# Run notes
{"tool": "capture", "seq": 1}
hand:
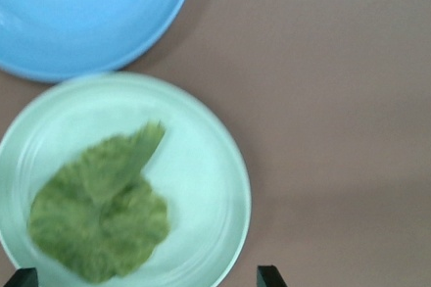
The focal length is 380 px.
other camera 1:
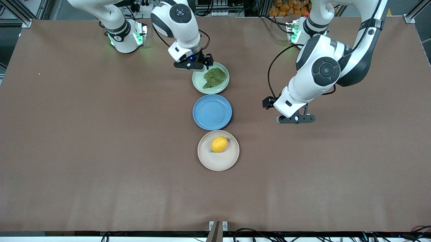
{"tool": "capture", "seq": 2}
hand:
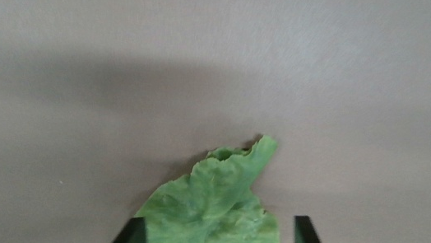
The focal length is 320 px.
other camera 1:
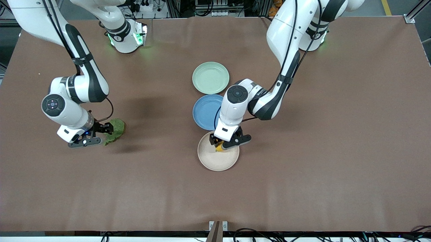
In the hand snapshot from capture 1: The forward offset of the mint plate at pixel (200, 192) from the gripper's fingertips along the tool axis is 13 cm.
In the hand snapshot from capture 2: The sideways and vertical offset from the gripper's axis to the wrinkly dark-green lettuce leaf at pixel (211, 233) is 1 cm left and 4 cm down.
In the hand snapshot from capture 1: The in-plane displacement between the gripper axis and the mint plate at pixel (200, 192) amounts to 3 cm right and 0 cm up.
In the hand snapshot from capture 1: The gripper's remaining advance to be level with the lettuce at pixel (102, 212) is 13 cm.
